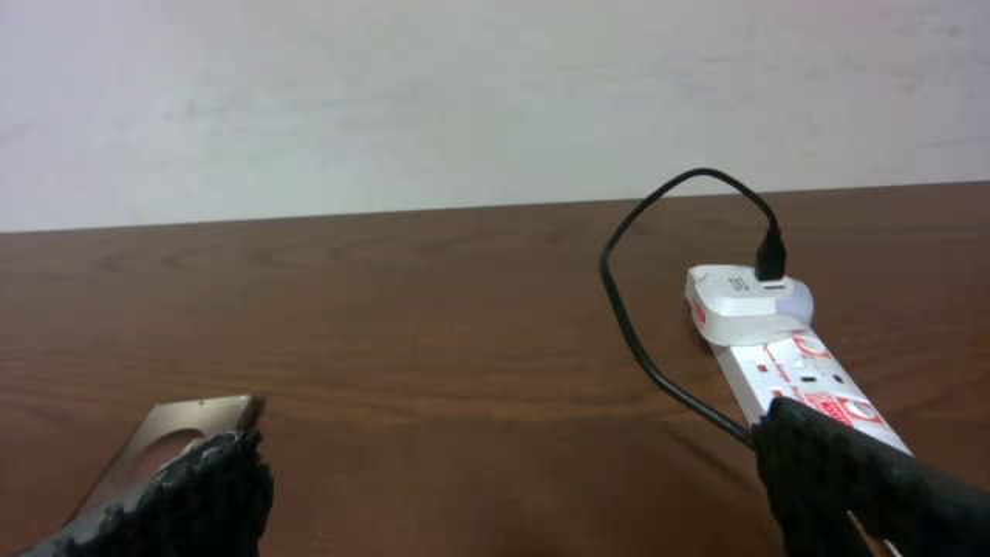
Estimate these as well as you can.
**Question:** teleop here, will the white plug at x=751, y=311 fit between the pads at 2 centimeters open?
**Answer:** No

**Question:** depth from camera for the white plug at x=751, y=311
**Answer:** 313 millimeters

